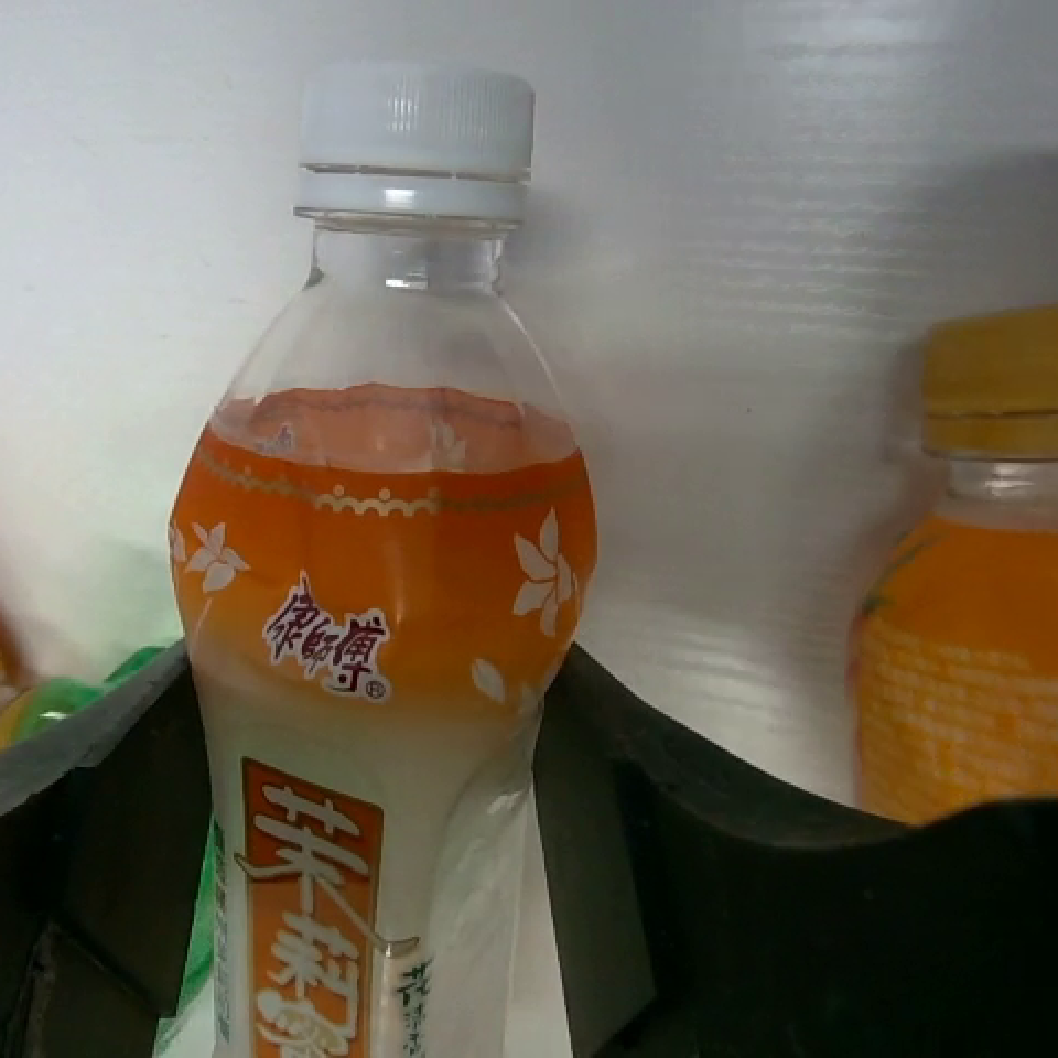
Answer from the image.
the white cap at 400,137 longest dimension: 3 cm
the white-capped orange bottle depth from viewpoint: 10 cm
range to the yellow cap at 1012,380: 11 cm
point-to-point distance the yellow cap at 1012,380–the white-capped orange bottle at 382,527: 8 cm
